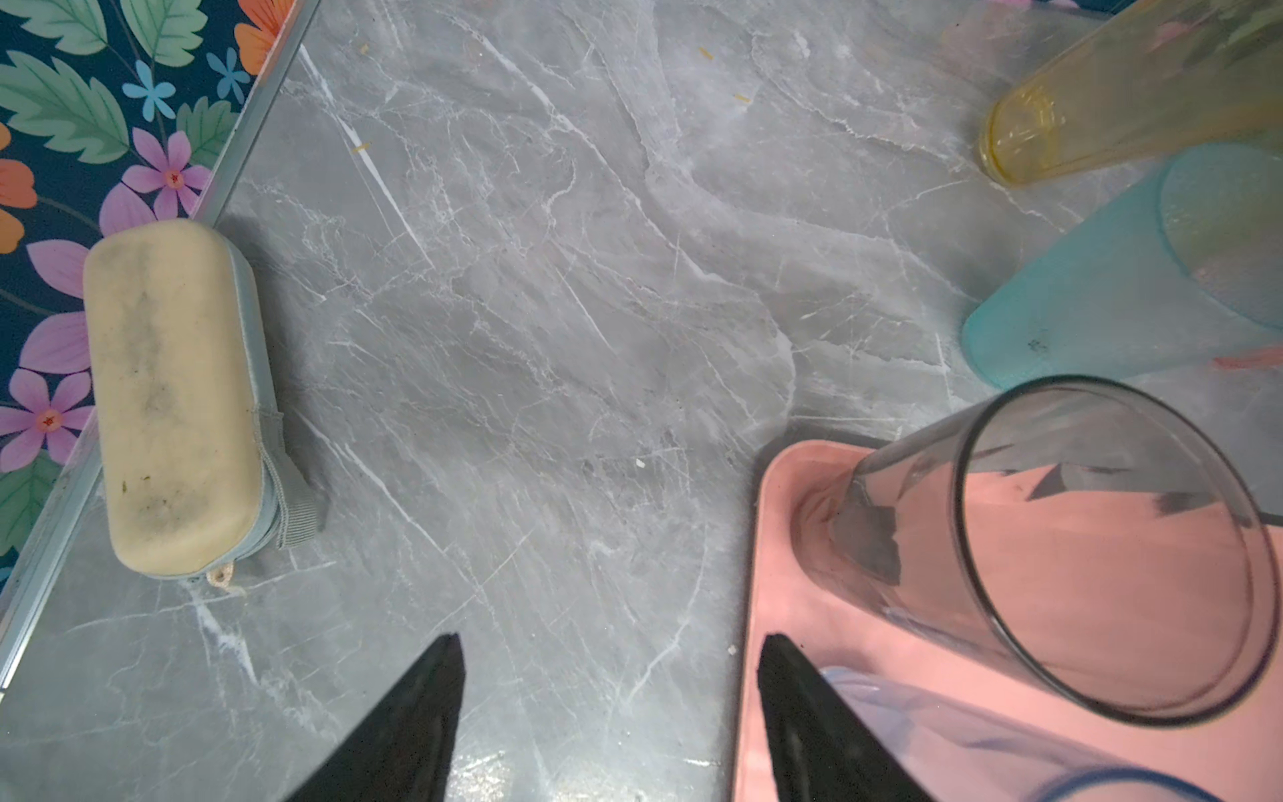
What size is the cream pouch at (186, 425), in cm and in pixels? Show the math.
True span ≈ 17.6 cm
Endpoints: (133, 228), (224, 565)
Span in pixels = √((224 − 133)² + (565 − 228)²) = 349 px
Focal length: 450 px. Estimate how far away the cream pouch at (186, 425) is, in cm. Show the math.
Distance = focal length × true span / span in pixels = 450 × 17.6 / 349 = 22.7 cm
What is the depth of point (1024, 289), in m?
0.240
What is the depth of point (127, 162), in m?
0.308
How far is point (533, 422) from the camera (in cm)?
26.8
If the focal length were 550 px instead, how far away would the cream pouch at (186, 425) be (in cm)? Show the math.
Distance = focal length × true span / span in pixels = 550 × 17.6 / 349 = 27.7 cm
